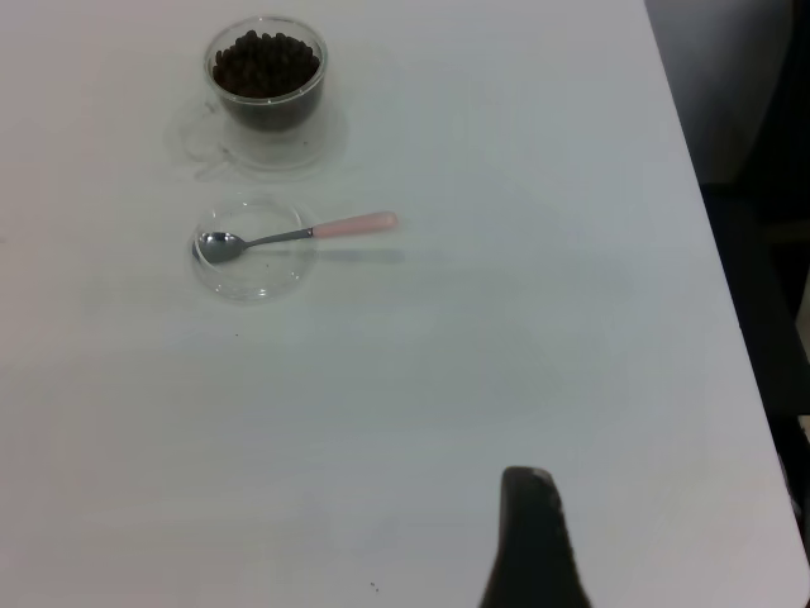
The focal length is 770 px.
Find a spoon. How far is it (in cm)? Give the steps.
Position in the image: (220, 247)
Edges: (199, 249), (395, 225)
Apparent size = √((395 - 199)² + (249 - 225)²) = 197 px
Real size ≈ 13.8 cm
Distance from the camera = focal length · real size / apparent size = 770 · 13.8 / 197 = 53.9 cm
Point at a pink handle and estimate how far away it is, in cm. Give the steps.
Position in the image: (384, 221)
Edges: (312, 232), (396, 218)
Apparent size = √((396 - 312)² + (232 - 218)²) = 85 px
Real size ≈ 6.2 cm
Distance from the camera = focal length · real size / apparent size = 770 · 6.2 / 85 = 56.2 cm
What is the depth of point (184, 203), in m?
0.560
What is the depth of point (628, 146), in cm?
58.7
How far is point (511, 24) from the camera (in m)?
0.649
